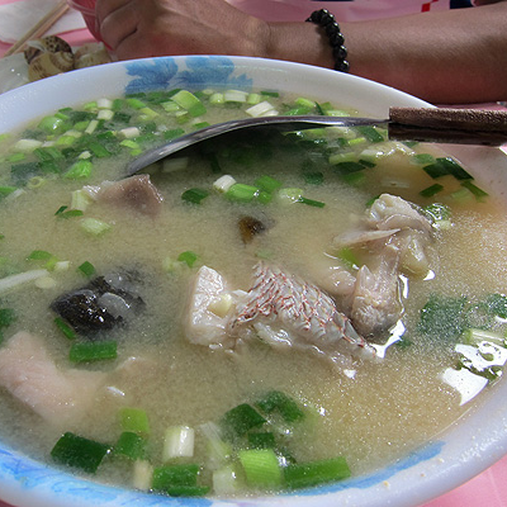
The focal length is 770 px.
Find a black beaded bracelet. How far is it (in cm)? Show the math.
Location: (332, 37)
Edges: (320, 10), (347, 71)
Span in pixels = √((347 − 320)² + (71 − 10)²) = 67 px
Real span ≈ 4.6 cm
Depth = focal length × real span / span in pixels = 770 × 4.6 / 67 = 52.9 cm
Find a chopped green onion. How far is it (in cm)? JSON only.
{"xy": [6, 284], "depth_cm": 31.1}
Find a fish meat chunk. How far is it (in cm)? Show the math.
Location: (298, 317)
Edges: (247, 293), (378, 356)
Span in pixels = √((378 − 247)² + (356 − 293)²) = 145 px
Real span ≈ 5.5 cm
Depth = focal length × real span / span in pixels = 770 × 5.5 / 145 = 29.2 cm
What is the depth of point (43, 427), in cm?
26.2
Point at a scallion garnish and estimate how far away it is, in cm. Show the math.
Location: (79, 453)
Edges: (53, 448), (104, 455)
Span in pixels = √((104 − 53)² + (455 − 448)²) = 51 px
Real span ≈ 1.7 cm
Depth = focal length × real span / span in pixels = 770 × 1.7 / 51 = 25.7 cm
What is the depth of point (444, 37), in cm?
53.1
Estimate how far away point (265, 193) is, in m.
0.369
